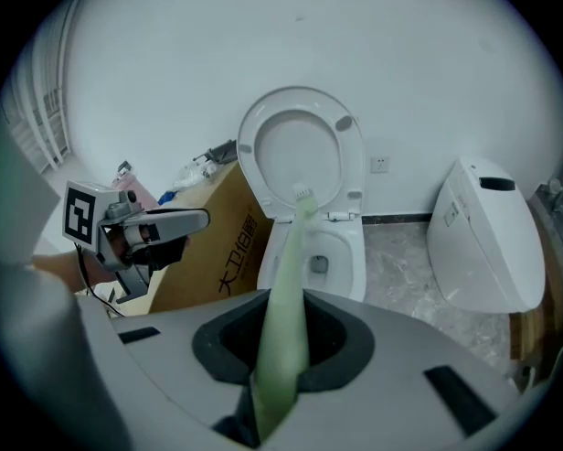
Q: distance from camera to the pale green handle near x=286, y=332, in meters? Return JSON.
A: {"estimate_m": 0.071}
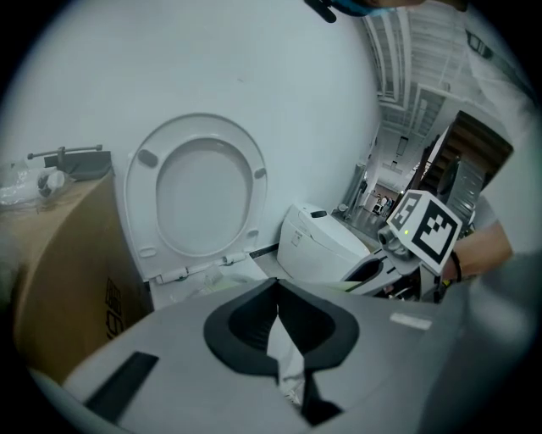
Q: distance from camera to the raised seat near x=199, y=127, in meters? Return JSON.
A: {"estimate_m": 0.209}
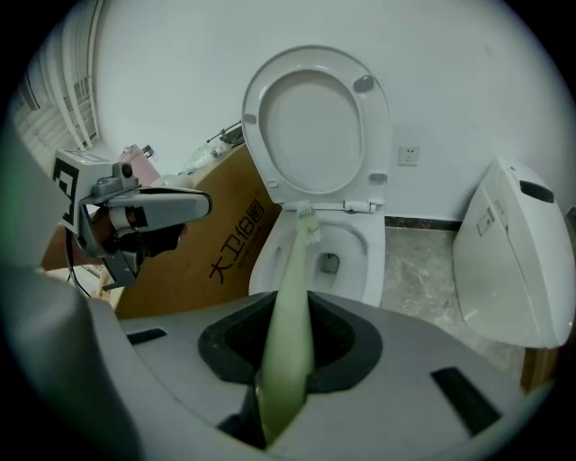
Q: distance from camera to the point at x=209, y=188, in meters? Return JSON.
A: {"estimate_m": 0.365}
